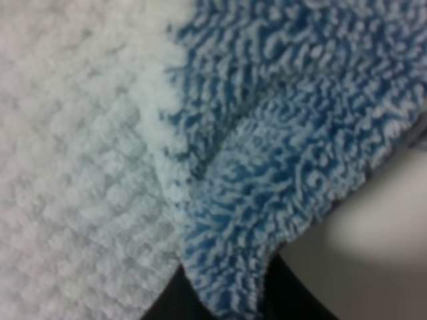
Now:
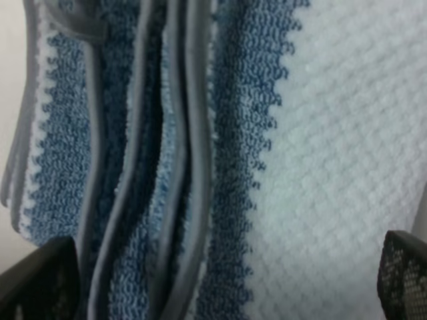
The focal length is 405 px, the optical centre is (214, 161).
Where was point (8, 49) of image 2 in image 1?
out of view
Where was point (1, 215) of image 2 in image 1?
out of view
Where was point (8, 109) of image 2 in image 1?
out of view
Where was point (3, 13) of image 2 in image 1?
out of view
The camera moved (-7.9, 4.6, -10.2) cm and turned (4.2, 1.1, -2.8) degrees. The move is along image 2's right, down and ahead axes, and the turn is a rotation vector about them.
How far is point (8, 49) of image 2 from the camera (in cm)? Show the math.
In image 1: out of view, so can't triangulate
Depth ~ 20.8 cm
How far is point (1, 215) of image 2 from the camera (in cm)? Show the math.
In image 1: out of view, so can't triangulate
Depth ~ 22.6 cm
